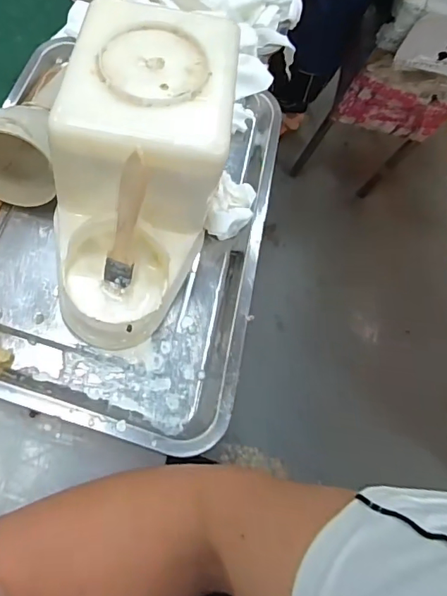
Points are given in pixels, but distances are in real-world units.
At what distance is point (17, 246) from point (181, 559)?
274 mm

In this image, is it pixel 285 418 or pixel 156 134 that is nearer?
pixel 156 134

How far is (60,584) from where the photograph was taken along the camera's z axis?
32.0 centimetres

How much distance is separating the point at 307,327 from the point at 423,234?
1.547 ft

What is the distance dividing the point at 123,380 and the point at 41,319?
87mm

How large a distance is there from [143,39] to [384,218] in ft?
4.121

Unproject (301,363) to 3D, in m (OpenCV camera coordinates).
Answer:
(0.173, 0.141, 1.239)

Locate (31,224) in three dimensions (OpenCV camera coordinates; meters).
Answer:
(-0.185, -0.070, 0.418)

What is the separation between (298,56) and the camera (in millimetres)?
1152

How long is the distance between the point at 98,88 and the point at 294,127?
1264 mm

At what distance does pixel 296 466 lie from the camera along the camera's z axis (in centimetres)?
119.1

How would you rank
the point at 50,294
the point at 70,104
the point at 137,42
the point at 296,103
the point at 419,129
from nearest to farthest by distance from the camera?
the point at 70,104
the point at 137,42
the point at 50,294
the point at 419,129
the point at 296,103

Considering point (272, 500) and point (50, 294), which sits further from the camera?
point (50, 294)

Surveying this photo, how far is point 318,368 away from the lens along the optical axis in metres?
1.242

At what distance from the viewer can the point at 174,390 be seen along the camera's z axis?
1.350ft

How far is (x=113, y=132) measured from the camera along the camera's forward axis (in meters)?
0.284

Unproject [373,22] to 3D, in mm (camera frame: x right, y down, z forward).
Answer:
(355, -660, 1074)

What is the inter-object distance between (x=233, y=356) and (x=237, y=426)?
82.7 cm

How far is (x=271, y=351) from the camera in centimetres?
124.0

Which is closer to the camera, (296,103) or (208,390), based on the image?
(208,390)

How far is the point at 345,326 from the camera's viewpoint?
1315 mm

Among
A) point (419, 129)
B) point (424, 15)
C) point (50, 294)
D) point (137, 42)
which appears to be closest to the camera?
point (137, 42)

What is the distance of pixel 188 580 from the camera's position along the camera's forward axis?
33.3 centimetres
